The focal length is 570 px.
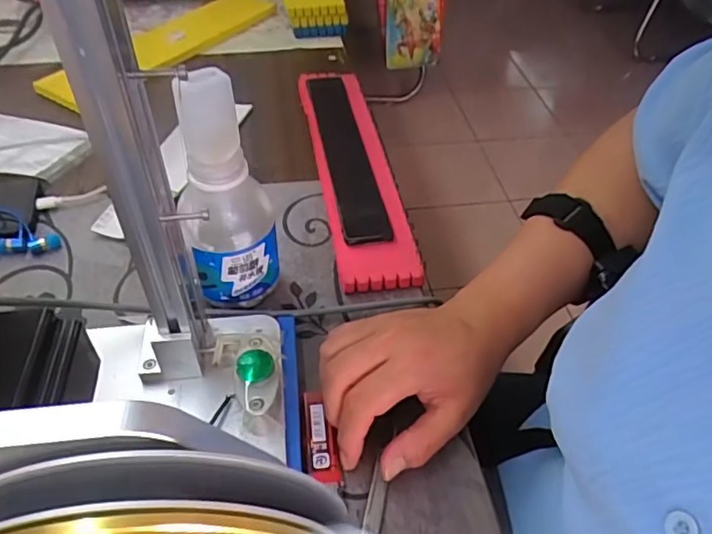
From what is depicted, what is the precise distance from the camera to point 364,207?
502 millimetres

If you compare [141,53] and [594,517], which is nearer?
[594,517]

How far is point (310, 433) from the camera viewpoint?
0.361 meters

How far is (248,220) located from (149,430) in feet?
0.850

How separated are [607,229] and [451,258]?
1.179 m

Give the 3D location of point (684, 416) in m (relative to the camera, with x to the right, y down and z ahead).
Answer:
(0.131, 0.060, 0.228)

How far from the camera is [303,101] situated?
64.4 cm

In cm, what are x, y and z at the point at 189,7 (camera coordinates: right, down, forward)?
(-23.9, -37.3, 81.7)

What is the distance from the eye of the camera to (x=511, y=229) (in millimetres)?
1607

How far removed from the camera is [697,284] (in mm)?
252

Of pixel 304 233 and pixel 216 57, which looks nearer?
pixel 304 233

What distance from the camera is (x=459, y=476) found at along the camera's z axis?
355 millimetres

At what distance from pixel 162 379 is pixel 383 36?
1535 millimetres

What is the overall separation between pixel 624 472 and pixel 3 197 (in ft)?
1.806

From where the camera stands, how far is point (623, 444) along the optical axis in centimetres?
24.0

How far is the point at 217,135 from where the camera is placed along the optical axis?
36.0 centimetres

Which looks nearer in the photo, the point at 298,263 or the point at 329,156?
the point at 298,263

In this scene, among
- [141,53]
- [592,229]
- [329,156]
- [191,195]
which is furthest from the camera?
[141,53]

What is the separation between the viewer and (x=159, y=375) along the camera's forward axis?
371mm

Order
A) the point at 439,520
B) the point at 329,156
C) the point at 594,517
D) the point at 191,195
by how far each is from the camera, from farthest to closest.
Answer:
the point at 329,156 → the point at 191,195 → the point at 439,520 → the point at 594,517

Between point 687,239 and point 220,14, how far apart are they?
67.6 cm

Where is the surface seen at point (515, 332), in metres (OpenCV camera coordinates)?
(0.110, 0.045, 0.392)

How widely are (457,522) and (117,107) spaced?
0.288 meters
